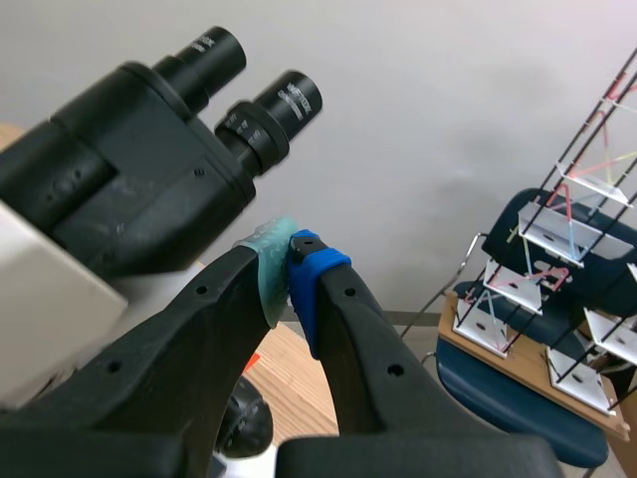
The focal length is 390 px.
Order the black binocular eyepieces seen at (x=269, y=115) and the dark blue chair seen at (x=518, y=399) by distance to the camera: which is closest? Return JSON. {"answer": "black binocular eyepieces"}
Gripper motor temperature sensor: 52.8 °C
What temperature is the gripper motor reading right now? The gripper motor reads 52.8 °C.
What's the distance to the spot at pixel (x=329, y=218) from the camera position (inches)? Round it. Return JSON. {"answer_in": 50}
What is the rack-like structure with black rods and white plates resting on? A wooden board on the chair.
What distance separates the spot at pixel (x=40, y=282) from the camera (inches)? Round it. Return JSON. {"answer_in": 5}
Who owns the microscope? Can't tell from the photo.
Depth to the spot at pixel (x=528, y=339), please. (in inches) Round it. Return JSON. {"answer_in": 45}
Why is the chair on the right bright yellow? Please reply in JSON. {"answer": "The chair is not bright yellow; it is dark blue."}
